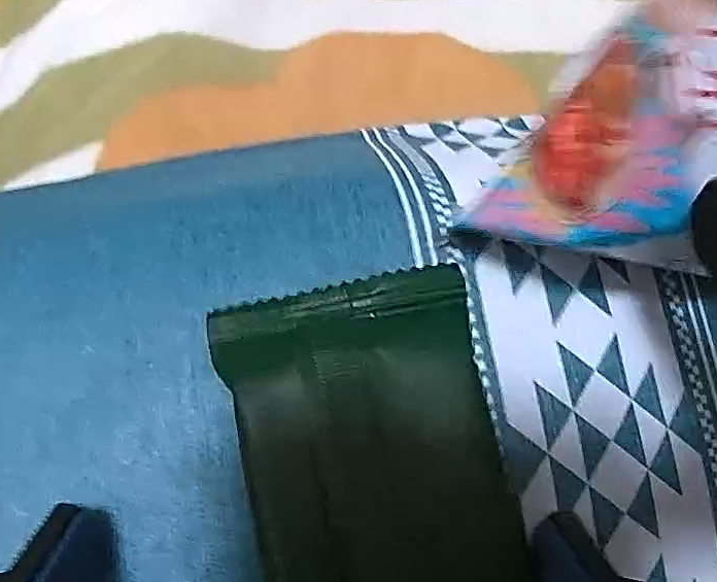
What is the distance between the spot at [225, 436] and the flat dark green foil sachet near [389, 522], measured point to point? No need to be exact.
They're about 37 millimeters apart.
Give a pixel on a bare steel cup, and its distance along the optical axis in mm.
No bare steel cup in view, so I can't say.
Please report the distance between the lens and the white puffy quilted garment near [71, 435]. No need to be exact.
I can't tell, because I don't see any white puffy quilted garment.
